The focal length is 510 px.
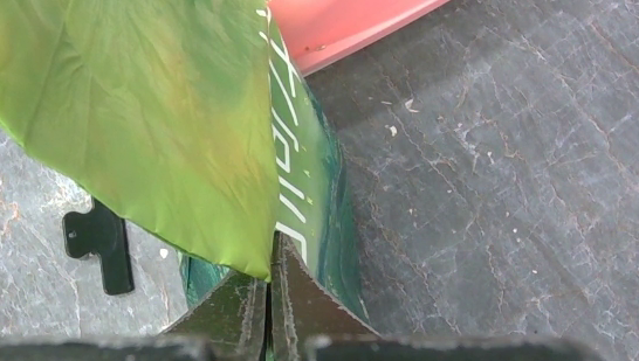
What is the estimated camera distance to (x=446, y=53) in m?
0.42

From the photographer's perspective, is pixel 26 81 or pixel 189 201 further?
pixel 189 201

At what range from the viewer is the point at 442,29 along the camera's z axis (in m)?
0.42

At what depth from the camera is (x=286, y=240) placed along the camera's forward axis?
5.39 inches

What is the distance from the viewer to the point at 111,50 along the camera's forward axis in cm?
8.3

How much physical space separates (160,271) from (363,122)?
19.8 centimetres

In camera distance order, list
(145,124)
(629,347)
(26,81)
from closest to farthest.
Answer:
(26,81)
(145,124)
(629,347)

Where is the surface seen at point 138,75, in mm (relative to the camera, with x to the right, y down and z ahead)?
(-32, -19, 88)

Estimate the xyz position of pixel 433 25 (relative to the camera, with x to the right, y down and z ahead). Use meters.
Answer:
(0.092, -0.127, 0.420)

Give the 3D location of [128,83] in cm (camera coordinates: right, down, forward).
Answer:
(-3.3, -1.7, 8.5)

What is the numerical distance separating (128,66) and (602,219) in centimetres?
39.3

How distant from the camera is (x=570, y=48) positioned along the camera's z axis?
416mm

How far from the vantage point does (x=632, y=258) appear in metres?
0.39

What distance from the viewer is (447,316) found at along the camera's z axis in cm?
37.9

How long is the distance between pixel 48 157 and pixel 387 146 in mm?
350

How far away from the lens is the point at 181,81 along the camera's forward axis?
0.334 ft

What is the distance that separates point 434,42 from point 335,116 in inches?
3.99

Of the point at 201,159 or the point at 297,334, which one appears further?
the point at 201,159

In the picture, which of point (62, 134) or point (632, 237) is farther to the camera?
point (632, 237)

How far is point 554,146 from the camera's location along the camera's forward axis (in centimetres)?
40.2

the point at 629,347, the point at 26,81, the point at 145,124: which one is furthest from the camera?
the point at 629,347

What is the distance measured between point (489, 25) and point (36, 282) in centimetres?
41.9

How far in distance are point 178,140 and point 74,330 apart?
1.152 feet
